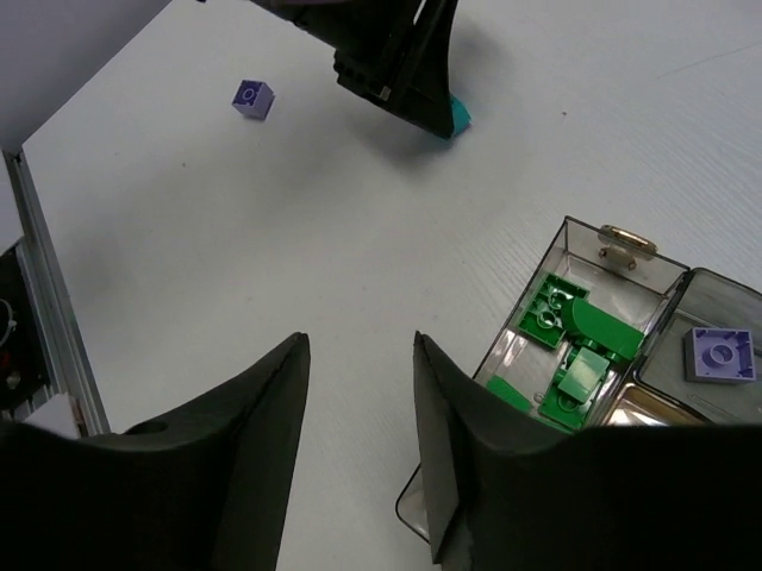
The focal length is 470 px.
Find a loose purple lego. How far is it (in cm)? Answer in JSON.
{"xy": [251, 98], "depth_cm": 49.4}
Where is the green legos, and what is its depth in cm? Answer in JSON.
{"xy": [585, 376], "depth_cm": 29.4}
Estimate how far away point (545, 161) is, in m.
0.385
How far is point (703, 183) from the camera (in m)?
0.339
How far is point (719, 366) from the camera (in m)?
0.292
